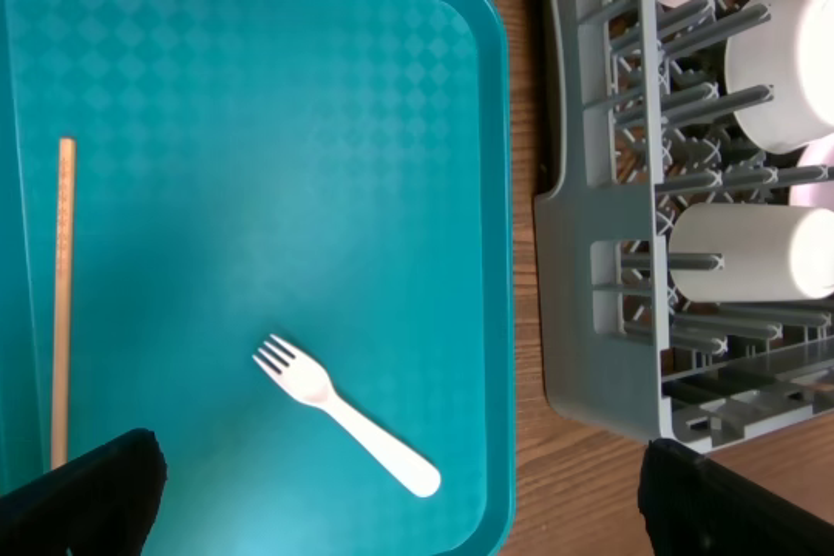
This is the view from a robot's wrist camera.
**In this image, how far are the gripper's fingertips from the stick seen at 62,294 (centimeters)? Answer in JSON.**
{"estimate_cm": 25.2}

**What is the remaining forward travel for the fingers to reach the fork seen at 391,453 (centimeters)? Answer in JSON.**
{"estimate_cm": 17.9}

